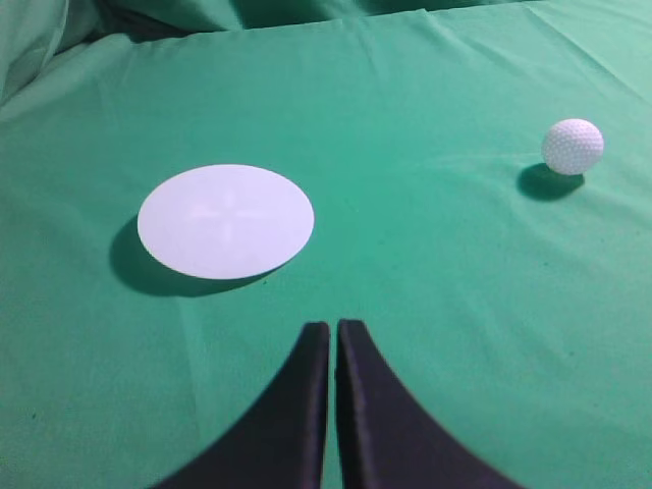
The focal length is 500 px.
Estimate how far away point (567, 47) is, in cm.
55.6
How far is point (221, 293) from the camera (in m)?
0.304
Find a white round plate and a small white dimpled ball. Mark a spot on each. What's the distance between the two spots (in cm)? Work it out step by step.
White round plate: pixel (218, 221), depth ≈ 34.6 cm
Small white dimpled ball: pixel (574, 143), depth ≈ 34.3 cm
Gap across the image ≈ 24.8 cm
Depth gap = 34.6 − 34.3 = 0.3 cm
Straight-line distance = √(gap across the image² + depth gap²) = √(24.8² + 0.3²) = 24.8 cm
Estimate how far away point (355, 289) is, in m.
0.299
